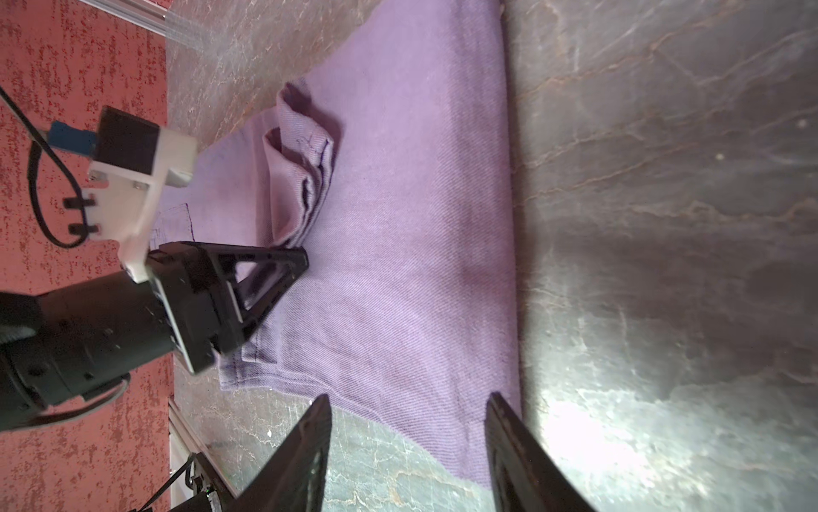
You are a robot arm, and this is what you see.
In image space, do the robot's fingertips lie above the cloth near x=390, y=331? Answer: no
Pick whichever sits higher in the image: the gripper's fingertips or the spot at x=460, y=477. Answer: the gripper's fingertips
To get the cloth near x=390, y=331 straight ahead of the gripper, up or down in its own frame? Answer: down
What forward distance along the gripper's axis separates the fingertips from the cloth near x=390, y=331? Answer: approximately 7.0 cm
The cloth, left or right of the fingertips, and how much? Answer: 0.9 cm to the left
